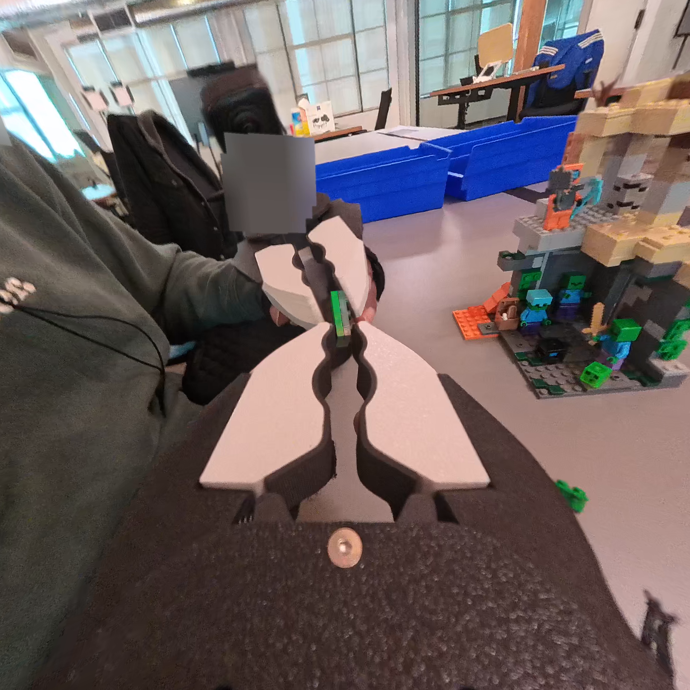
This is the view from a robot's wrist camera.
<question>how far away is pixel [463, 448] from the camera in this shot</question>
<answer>71 millimetres</answer>
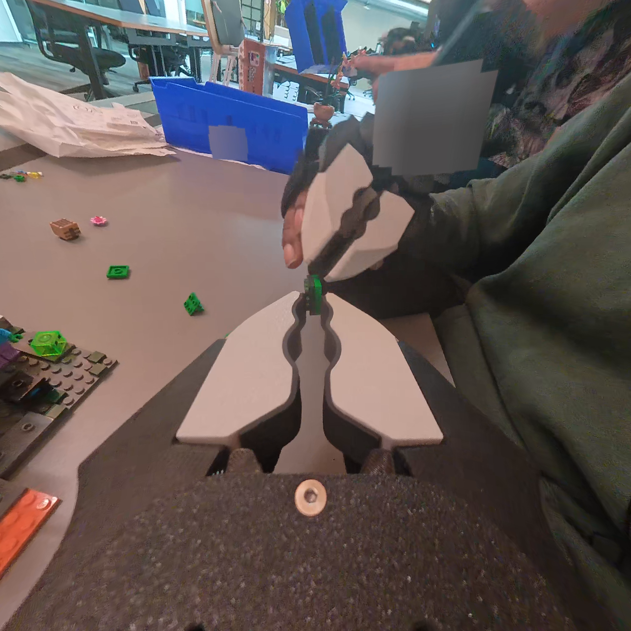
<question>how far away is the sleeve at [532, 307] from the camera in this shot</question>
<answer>224 millimetres</answer>
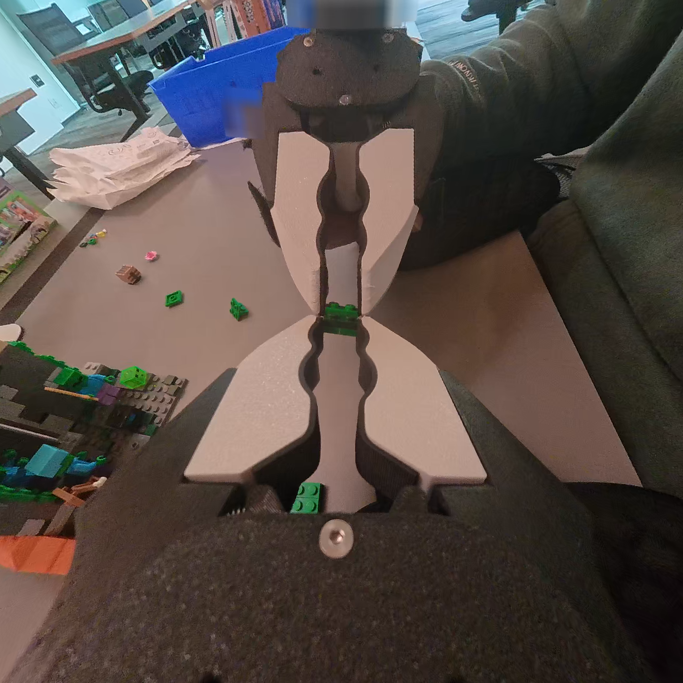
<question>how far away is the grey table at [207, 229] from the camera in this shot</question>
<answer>368 millimetres</answer>
